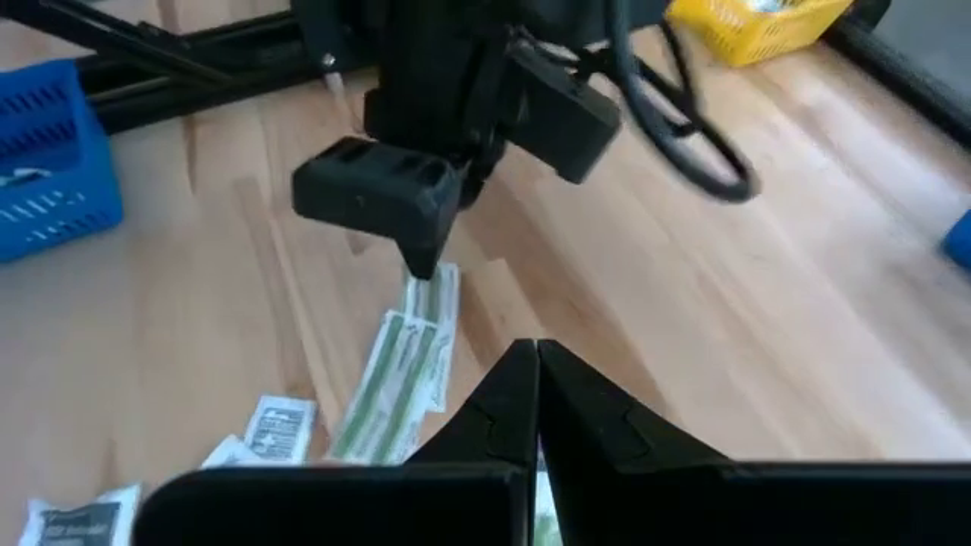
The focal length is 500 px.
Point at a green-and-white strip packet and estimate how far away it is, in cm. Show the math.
Location: (407, 357)
Endpoints: (362, 382), (427, 409)
Apparent size = sqrt((427 - 362)^2 + (409 - 382)^2) = 70 px
Real size ≈ 3.9 cm
Distance from the camera = focal length * real size / apparent size = 500 * 3.9 / 70 = 27.9 cm
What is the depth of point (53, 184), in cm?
28.7
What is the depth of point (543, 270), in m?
0.315
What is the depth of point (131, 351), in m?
0.284
